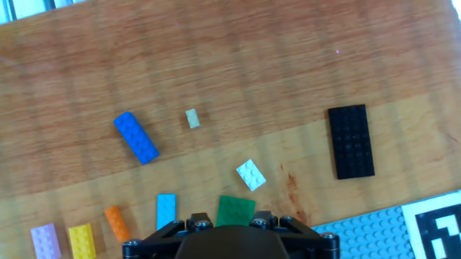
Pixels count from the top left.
When the blue brick at column 127, row 124 is moved to the green Lego block at column 235, row 211, does it go right or left in the photo? -> right
To get to the green Lego block at column 235, row 211, does the blue brick at column 127, row 124 need to travel up or down in the frame? -> down
Is the gripper opening of 0.03 meters wide enough to fit around the blue brick at column 127, row 124? (Y/N) -> Y.
